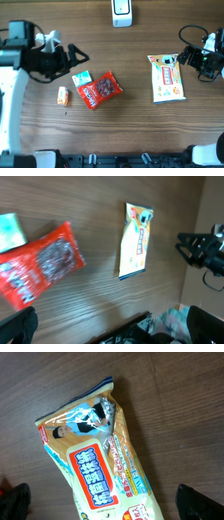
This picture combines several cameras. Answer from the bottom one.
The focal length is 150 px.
Query: how far behind the pack at (100, 459), depth-wise, is point (26, 393)? I need it in centimeters. A rough figure will do. Spell it out.
Result: six centimetres
Query: I need to know: is point (32, 483) over 20 centimetres from the camera?
Result: yep
Query: How much greater is the camera distance to point (6, 473) than to point (156, 428)? I need it in centimeters. A rough figure will do. Spell it out.
Result: eleven centimetres
Query: depth of point (190, 475)
I need it in centimeters. A rough figure will do. Spell it out.
Result: nineteen centimetres
